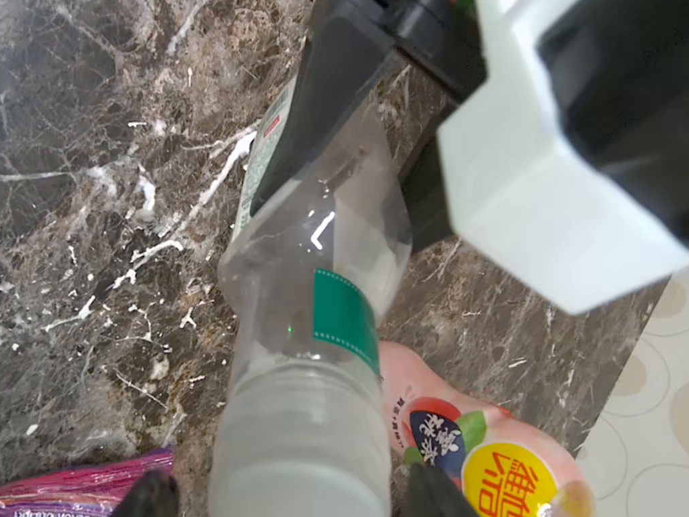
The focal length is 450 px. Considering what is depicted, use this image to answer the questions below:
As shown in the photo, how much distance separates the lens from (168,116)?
26.1 cm

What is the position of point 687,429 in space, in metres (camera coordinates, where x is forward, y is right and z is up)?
(0.593, 0.395, -0.184)

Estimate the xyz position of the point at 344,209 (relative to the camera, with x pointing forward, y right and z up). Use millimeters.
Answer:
(145, -1, 15)

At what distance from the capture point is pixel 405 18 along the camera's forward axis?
12.0 cm

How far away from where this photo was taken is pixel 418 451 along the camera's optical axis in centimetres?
29.5

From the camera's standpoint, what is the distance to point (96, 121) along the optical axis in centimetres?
24.0

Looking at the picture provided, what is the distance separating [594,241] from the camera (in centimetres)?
7.2

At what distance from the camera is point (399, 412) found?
31.4 centimetres

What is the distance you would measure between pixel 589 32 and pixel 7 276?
279 mm

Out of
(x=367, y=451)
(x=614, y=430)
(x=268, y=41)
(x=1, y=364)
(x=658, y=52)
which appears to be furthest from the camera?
(x=614, y=430)

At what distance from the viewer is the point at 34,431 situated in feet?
0.84

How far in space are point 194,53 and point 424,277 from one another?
25.1 cm

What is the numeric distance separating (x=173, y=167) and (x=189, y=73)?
0.05m

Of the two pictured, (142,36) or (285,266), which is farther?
(142,36)

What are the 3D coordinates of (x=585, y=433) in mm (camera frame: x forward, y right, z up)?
(603, 288, -197)

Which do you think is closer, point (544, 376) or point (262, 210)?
point (262, 210)

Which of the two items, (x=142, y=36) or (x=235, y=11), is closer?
(x=142, y=36)

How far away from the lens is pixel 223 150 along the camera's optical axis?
284 mm

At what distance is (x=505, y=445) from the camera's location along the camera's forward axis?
25.9 centimetres

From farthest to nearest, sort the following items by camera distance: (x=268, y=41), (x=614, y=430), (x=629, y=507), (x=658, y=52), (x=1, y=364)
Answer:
(x=614, y=430) → (x=629, y=507) → (x=268, y=41) → (x=1, y=364) → (x=658, y=52)

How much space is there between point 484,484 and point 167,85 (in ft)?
0.89

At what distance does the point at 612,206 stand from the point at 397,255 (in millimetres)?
94

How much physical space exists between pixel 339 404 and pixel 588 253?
0.188ft
